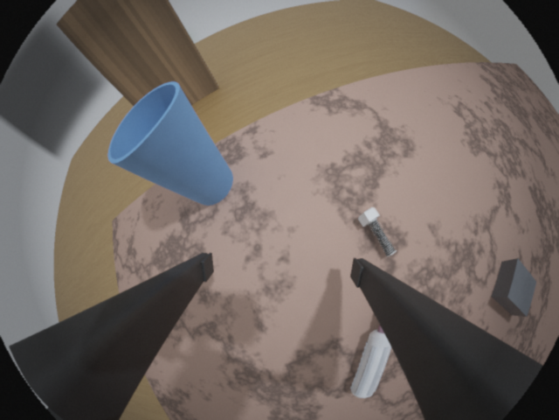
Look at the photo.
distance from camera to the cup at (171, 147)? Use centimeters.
10.1 cm

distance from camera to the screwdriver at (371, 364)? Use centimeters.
9.6 cm

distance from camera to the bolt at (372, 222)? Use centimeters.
14.0 cm

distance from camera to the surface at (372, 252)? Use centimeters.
14.2 cm

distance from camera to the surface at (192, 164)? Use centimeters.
12.5 cm

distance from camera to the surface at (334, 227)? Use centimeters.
15.7 cm

